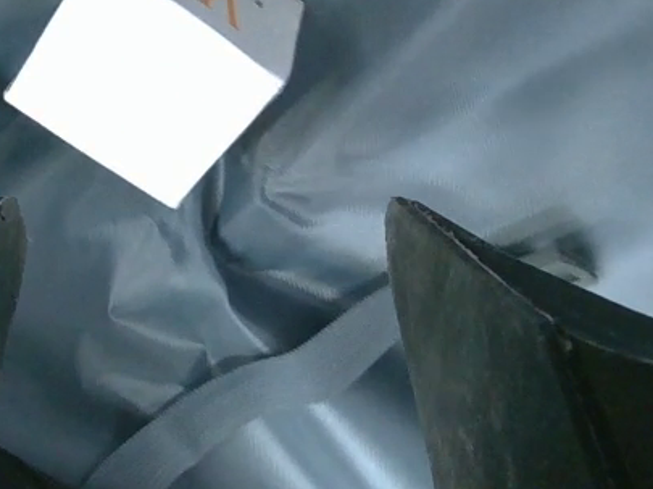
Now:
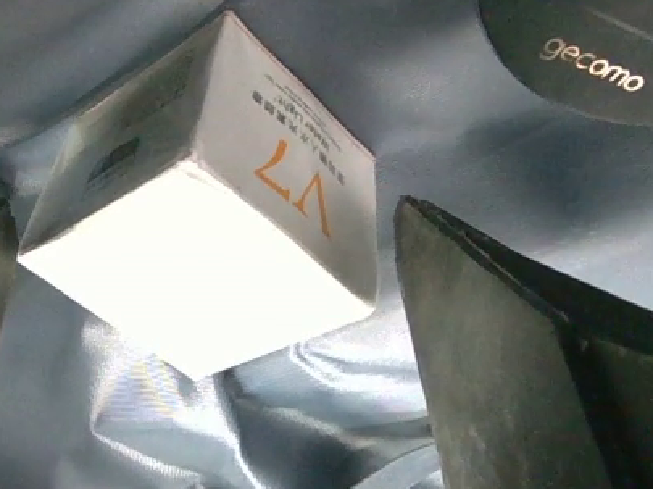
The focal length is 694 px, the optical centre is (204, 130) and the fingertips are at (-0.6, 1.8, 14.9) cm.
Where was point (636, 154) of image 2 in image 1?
out of view
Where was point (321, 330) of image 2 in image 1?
[249, 120]
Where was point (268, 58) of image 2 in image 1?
out of view
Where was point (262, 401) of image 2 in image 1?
[249, 264]
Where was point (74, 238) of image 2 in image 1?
[37, 54]
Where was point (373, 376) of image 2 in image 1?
[332, 212]
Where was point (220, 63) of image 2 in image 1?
out of view
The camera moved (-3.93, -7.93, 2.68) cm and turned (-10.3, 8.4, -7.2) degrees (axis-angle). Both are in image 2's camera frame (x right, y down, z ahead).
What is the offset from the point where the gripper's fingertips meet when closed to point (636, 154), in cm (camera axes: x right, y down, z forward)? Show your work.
Match in image 1: out of view, so can't triangulate
Estimated depth ≈ 13.6 cm
Right of the camera = (x - centre x) × depth / focal length = (636 - 204) × 13.6 / 694 = 8.5 cm
Down from the camera = (y - centre y) × depth / focal length = (154 - 130) × 13.6 / 694 = 0.5 cm
From the fingertips = (right, down, depth) - fingertips = (8.5, 0.5, 13.6) - (-0.6, 1.8, 14.9) = (9.1, -1.3, -1.3) cm
Between the fingers? no
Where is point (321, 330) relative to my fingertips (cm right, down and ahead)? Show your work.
Match in image 1: (249, 120)
Lens distortion: small
With the camera's turn undone = (249, 120) rotated by (10.3, -8.4, 7.2) degrees = (156, -7)
Shift in y = -7 - 330 = -337 px
Pixels from centre = -7 - 130 = -137 px
Depth = (focal length × move down - pixels from centre × move ahead) / shift = (694 × (-7.93) - (-137) × 2.68) / (-337) = (-5503.42 - (-367.16)) / (-337) = -5136.26 / (-337) = 15.2 cm
Right of the camera = (x - centre x) × depth / focal length = (321 - 204) × 15.2 / 694 = 2.6 cm
Down from the camera = (y - centre y) × depth / focal length = (330 - 130) × 15.2 / 694 = 4.4 cm
From the fingertips = (right, down, depth) - fingertips = (2.6, 4.4, 15.2) - (-0.6, 1.8, 14.9) = (3.2, 2.6, 0.3) cm
Between the fingers? no
